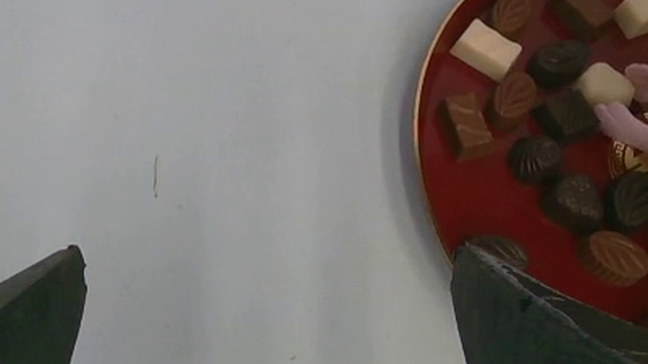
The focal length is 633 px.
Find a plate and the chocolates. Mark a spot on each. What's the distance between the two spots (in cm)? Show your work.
Plate: at (428, 166), depth ≈ 35.0 cm
Chocolates: at (559, 111), depth ≈ 35.1 cm
Gap in the image plane ≈ 8.0 cm
Depth gap = 35.1 - 35.0 = 0.1 cm
Distance = √(gap in the image plane² + depth gap²) = √(8.0² + 0.1²) = 8.0 cm
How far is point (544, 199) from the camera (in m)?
0.340
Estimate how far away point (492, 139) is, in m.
0.344
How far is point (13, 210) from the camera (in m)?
0.346
